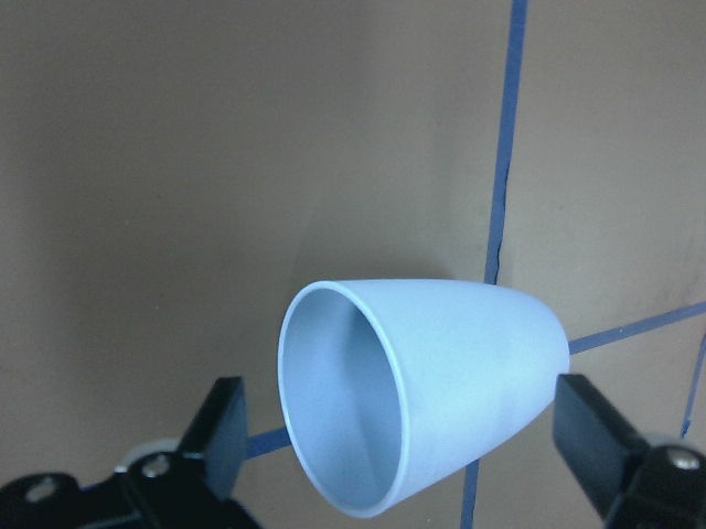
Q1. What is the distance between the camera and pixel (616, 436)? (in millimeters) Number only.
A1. 110

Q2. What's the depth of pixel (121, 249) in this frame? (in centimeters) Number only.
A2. 17.6

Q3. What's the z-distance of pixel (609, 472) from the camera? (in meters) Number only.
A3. 0.111

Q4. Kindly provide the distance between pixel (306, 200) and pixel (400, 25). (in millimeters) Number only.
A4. 81

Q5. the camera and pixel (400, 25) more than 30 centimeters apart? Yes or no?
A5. no

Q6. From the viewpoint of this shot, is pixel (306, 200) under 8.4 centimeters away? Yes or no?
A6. no

